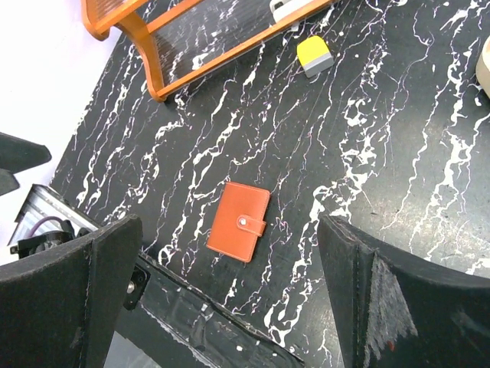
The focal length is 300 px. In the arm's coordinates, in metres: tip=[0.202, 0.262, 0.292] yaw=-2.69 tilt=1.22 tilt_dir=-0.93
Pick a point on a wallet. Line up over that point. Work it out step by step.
Wallet: at (239, 224)
Where the gripper would land: (332, 255)
Gap right in the picture ≈ -0.122 m
Gap up in the picture ≈ 0.047 m
Picture right, in the arm's axes = (cos(yaw), sin(yaw)) = (cos(-2.69), sin(-2.69)) = (-0.900, -0.436)
Picture up, in the arm's axes = (-sin(yaw), cos(yaw)) = (0.436, -0.900)
Move = gap right × picture right + gap up × picture up = -0.122 × (-0.900, -0.436) + 0.047 × (0.436, -0.900) = (0.130, 0.011) m
New position = tip + move = (0.202, 0.262) + (0.130, 0.011) = (0.332, 0.273) m
Distance to move = √(0.130² + 0.011²) = 0.130 m
Lined up already (within 0.02 m)? 0.130 ≥ 0.02, so no
